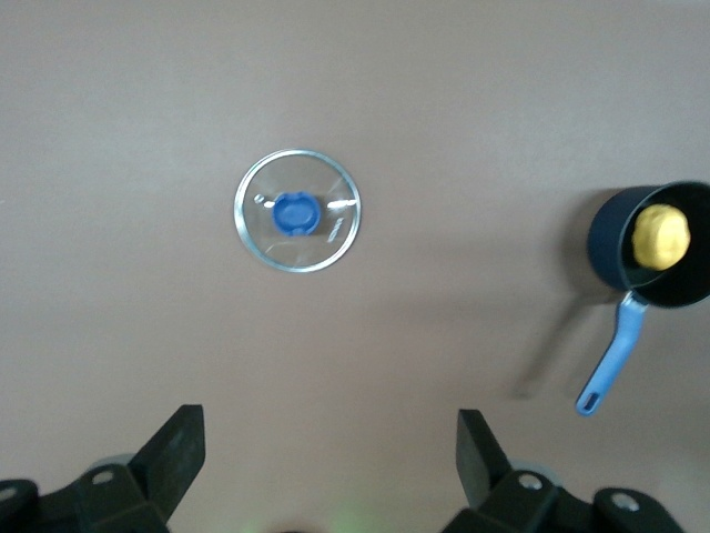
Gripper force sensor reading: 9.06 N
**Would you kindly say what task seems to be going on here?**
The robot seems to be working with cookware and food, perhaps about to cover the pot with its lid.

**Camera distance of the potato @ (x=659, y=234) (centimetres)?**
57.9 cm

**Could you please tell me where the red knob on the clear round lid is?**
The knob in the middle of the clear round lid is actually blue, not red.

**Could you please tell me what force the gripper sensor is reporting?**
The gripper force sensor is reporting 9.06 N.

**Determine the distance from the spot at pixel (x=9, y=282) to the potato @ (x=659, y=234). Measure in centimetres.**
90.7 cm

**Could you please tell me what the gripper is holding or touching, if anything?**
Nothing; the gripper is empty.

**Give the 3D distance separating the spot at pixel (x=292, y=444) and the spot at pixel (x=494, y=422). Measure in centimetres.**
32.3 cm

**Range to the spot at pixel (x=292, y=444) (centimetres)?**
67.4 cm

